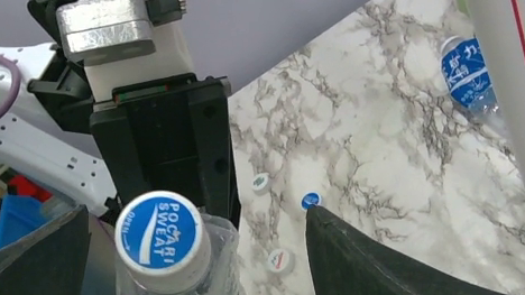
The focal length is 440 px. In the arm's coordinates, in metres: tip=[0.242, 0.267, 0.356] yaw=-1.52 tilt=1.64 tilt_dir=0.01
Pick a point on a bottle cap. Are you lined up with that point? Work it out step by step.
Bottle cap: pixel (163, 247)
Spot straight below the gripper: (195, 215)
Error right in the image: about -0.009 m
Error up in the image: about -0.012 m
Image right, in the arm's axes = (cos(yaw), sin(yaw)) = (cos(-1.52), sin(-1.52)) = (0.051, -0.999)
Image up, in the arm's axes = (-sin(yaw), cos(yaw)) = (0.999, 0.051)
Move = error right * image right + error up * image up = -0.009 * (0.051, -0.999) + (-0.012) * (0.999, 0.051) = (-0.012, 0.008) m
Target = tip + move = (0.242, 0.267) + (-0.012, 0.008) = (0.230, 0.275) m
Distance to move = sqrt((-0.012)^2 + 0.008^2) = 0.014 m
Lined up (within 0.02 m)? 0.014 < 0.02, so yes
